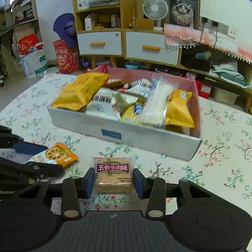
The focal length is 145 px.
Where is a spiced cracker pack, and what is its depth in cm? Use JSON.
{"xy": [113, 175], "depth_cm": 13.2}
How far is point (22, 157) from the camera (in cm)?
21.7
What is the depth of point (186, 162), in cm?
19.1
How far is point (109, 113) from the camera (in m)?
0.21
